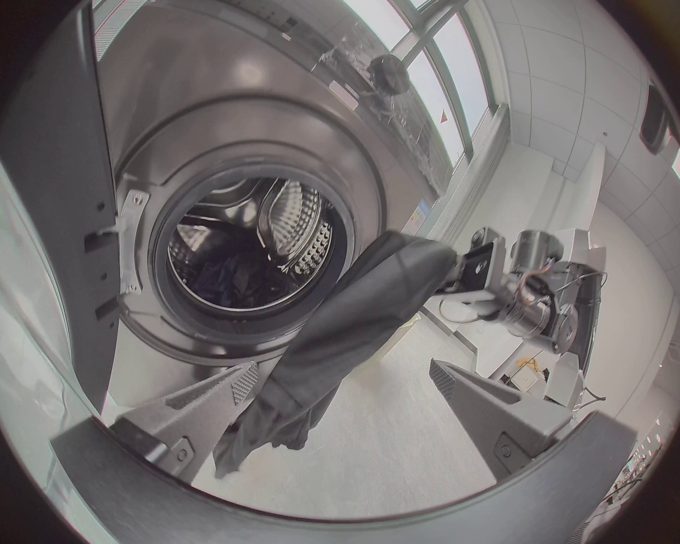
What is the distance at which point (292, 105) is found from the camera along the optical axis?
149 millimetres

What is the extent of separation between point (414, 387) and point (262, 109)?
1.27 meters

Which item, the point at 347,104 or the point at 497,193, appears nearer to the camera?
the point at 347,104

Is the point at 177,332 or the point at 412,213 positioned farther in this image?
the point at 412,213

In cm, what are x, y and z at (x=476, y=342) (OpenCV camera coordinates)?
(179.5, 93.7, 198.3)

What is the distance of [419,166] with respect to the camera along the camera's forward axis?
288mm

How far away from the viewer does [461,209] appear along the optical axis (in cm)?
172.6

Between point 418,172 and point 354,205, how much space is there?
14.5 centimetres

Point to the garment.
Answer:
(354,311)

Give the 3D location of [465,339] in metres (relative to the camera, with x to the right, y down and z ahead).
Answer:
(1.688, 0.918, 2.086)

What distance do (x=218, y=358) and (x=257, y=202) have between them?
0.38 metres

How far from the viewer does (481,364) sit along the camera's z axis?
1.38 meters

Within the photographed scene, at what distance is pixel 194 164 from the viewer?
13.8 centimetres

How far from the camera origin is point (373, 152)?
233 millimetres

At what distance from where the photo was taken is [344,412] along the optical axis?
1.957 ft

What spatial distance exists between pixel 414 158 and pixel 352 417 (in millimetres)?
822

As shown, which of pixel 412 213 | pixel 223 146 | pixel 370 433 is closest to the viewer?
pixel 223 146

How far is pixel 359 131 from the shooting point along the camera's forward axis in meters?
0.20
